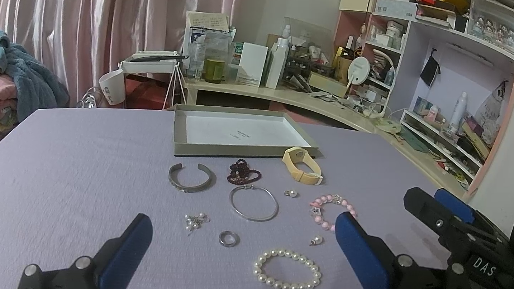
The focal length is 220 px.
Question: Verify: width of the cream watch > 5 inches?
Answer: no

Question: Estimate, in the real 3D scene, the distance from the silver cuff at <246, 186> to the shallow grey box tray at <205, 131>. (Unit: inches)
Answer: 7.4 inches

